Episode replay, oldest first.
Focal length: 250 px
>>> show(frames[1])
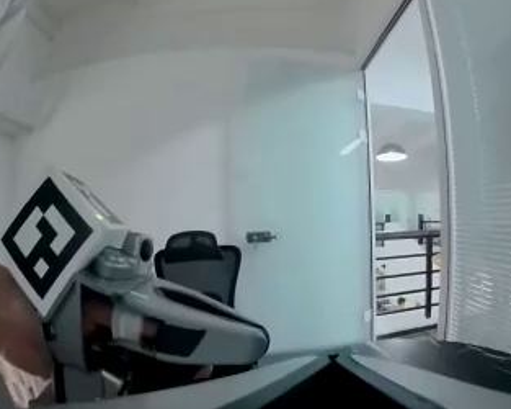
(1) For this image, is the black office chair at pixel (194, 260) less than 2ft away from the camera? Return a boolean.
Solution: False
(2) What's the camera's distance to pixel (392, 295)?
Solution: 6.2ft
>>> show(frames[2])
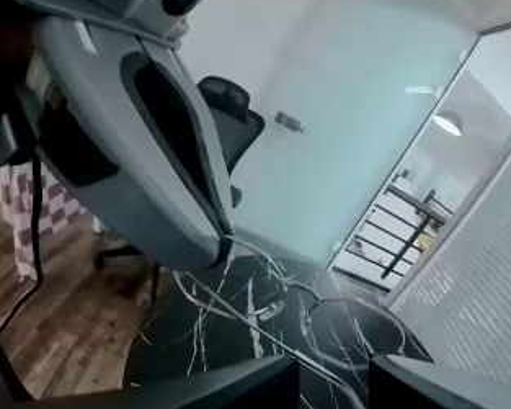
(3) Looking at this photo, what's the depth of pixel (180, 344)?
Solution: 1.4ft
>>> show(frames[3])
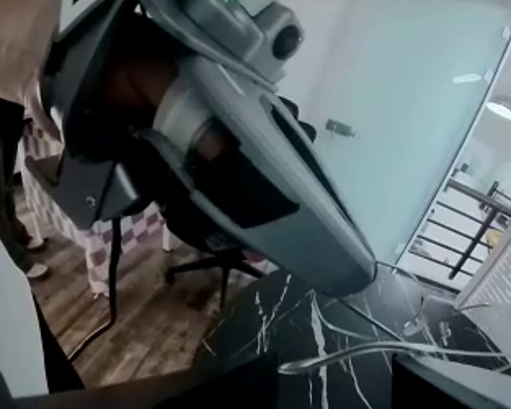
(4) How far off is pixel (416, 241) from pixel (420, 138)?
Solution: 3.4ft
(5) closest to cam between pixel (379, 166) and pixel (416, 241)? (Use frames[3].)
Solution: Pixel (379, 166)
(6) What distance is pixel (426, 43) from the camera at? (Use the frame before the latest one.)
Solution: 4.1ft
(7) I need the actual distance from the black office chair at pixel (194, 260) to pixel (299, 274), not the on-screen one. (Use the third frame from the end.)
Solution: 2.3ft
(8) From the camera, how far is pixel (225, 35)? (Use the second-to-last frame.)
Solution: 5.1ft
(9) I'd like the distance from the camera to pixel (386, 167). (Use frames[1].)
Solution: 7.0ft
